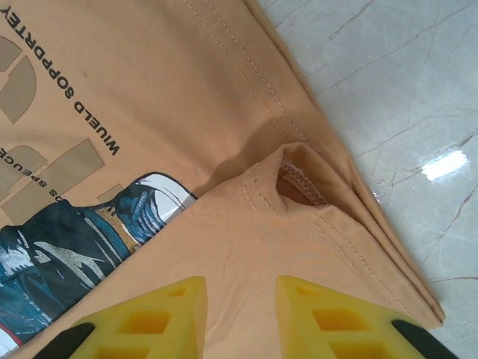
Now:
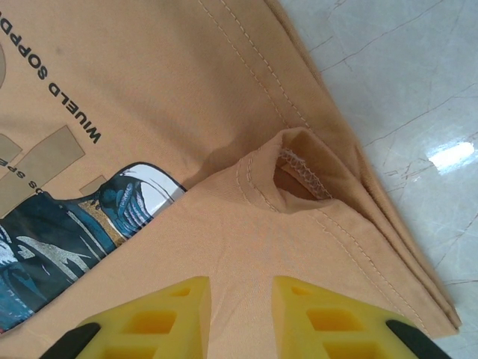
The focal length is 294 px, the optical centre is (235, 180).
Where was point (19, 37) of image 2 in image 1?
[50, 62]
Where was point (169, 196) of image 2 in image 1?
[181, 203]
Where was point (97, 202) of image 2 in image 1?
[113, 209]
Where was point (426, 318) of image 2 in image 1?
[414, 313]
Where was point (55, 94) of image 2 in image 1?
[80, 111]
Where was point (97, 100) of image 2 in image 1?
[117, 117]
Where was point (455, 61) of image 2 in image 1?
[429, 87]
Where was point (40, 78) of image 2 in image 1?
[67, 98]
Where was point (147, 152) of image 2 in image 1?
[161, 163]
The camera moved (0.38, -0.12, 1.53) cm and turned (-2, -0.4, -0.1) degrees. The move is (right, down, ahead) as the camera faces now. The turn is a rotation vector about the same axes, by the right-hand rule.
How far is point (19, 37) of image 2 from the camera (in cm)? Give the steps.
Same point in image 1: (50, 62)
Lens distortion: small
Without the rotation = (50, 62) rotated by (2, 0.4, 0.1) degrees = (50, 50)
Disparity in x = 50 - 19 = 31 px
Pixels from centre = 50 - 235 = -185 px
Depth = (focal length * move right - pixels from centre * move ahead) / disparity = (294 * 0.38 - (-185) * 1.53) / 31 = (111.72 - (-283.05)) / 31 = 394.77 / 31 = 12.7 cm
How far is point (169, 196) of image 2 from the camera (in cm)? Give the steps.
Same point in image 1: (181, 203)
Lens distortion: small
Without the rotation = (181, 203) rotated by (2, 0.4, 0.1) degrees = (183, 193)
Disparity in x = 183 - 169 = 14 px
Pixels from centre = 183 - 235 = -52 px
Depth = (focal length * move right - pixels from centre * move ahead) / disparity = (294 * 0.38 - (-52) * 1.53) / 14 = (111.72 - (-79.56)) / 14 = 191.28 / 14 = 13.7 cm
